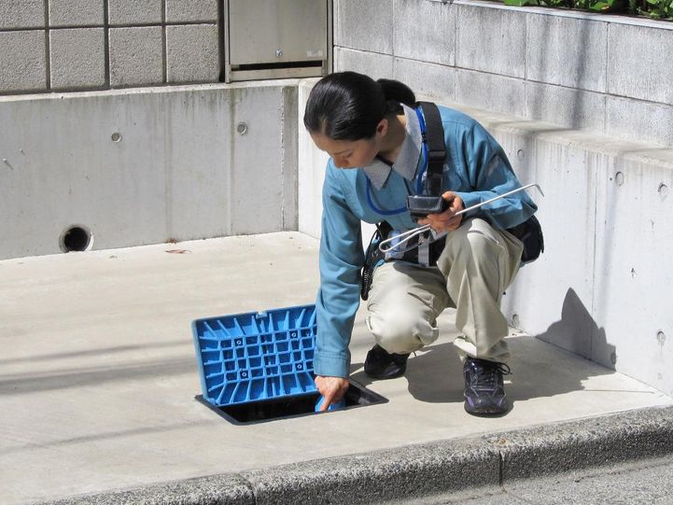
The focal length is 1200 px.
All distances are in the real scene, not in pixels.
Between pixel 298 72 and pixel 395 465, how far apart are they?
3.43m

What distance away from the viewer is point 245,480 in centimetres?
349

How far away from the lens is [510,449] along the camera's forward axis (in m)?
3.75

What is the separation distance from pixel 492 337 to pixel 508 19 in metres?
1.73

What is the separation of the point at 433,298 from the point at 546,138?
956mm

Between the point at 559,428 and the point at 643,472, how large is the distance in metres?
0.31

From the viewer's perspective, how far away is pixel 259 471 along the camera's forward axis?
3.55 m

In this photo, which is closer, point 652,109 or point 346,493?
point 346,493

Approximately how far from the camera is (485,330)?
4.04 metres

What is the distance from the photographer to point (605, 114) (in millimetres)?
4711

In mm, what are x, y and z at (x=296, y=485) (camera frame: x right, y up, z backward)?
(-116, -676, -3488)

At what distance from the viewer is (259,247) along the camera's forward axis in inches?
249

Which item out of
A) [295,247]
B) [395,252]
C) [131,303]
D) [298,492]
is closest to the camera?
[298,492]

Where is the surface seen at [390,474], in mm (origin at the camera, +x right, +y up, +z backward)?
(161, -663, -3594)

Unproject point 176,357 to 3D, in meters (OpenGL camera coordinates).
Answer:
(-0.62, -0.41, -4.70)

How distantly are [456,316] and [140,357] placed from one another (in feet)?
4.36

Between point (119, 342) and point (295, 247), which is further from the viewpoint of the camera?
point (295, 247)

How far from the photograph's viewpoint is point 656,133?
14.7ft

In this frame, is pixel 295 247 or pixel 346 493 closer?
pixel 346 493

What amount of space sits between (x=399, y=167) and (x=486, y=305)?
0.54 meters

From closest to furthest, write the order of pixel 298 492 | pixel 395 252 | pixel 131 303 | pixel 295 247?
pixel 298 492 → pixel 395 252 → pixel 131 303 → pixel 295 247

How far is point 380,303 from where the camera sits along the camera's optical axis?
4215mm

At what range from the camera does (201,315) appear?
17.0ft
